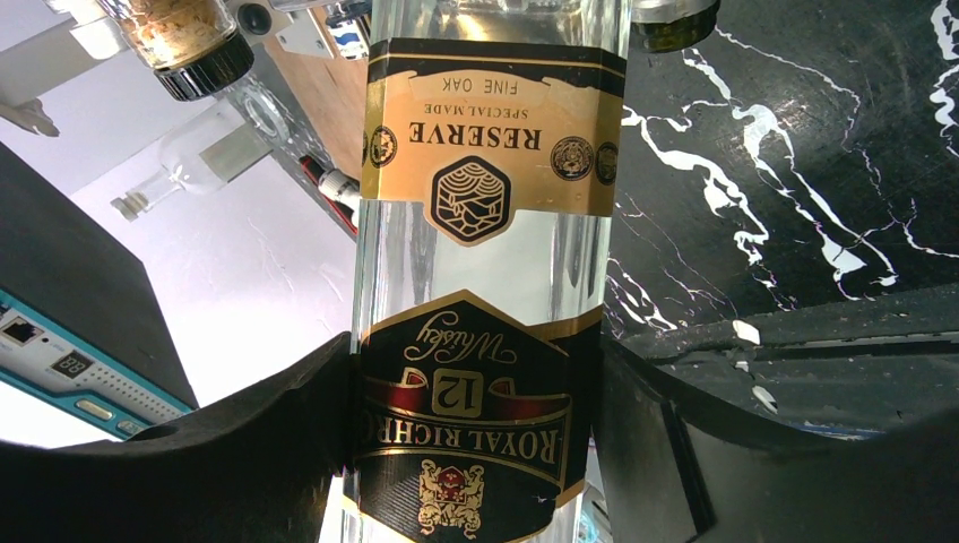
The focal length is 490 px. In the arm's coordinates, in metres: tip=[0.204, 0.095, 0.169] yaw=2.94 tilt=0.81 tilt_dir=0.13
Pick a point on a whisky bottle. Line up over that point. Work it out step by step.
Whisky bottle: at (498, 72)
Going straight down, the gripper lands at: (742, 78)
Offset right in the image ≈ -0.024 m
Offset up in the image ≈ 0.066 m
Image right, in the arm's axes = (cos(yaw), sin(yaw)) = (cos(2.94), sin(2.94)) = (-0.980, 0.200)
Image up, in the arm's axes = (-sin(yaw), cos(yaw)) = (-0.200, -0.980)
Move = offset right × image right + offset up × image up = -0.024 × (-0.980, 0.200) + 0.066 × (-0.200, -0.980) = (0.010, -0.069) m
Target = tip + move = (0.204, 0.095) + (0.010, -0.069) = (0.214, 0.026) m
Distance to move = √(0.010² + (-0.069)²) = 0.070 m
Lined up before the move (within 0.02 m)? 0.070 ≥ 0.02, so no
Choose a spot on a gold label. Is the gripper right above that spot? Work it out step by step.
Gold label: at (494, 115)
Going straight down, the gripper lands at: (742, 78)
Offset right in the image ≈ -0.018 m
Offset up in the image ≈ 0.061 m (measured in the arm's xy plane; from this camera angle, the point appears below the landing spot)
Image right, in the arm's axes = (cos(yaw), sin(yaw)) = (cos(2.94), sin(2.94)) = (-0.980, 0.200)
Image up, in the arm's axes = (-sin(yaw), cos(yaw)) = (-0.200, -0.980)
Move = offset right × image right + offset up × image up = -0.018 × (-0.980, 0.200) + 0.061 × (-0.200, -0.980) = (0.005, -0.063) m
Target = tip + move = (0.204, 0.095) + (0.005, -0.063) = (0.209, 0.032) m
Distance to move = √(0.005² + (-0.063)²) = 0.063 m
Lined up (within 0.02 m)? 0.063 ≥ 0.02, so no
